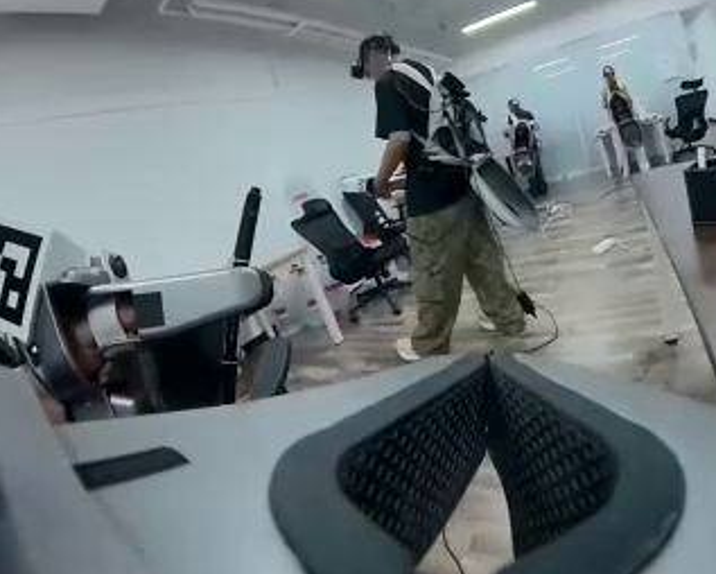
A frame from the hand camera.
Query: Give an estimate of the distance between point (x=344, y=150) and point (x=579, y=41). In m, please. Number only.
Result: 4.09
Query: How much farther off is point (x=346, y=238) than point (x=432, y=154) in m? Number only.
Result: 1.70
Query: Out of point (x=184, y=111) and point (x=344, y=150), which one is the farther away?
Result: point (x=344, y=150)
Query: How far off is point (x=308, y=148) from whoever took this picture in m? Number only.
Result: 3.72
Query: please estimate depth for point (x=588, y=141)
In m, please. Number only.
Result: 4.20
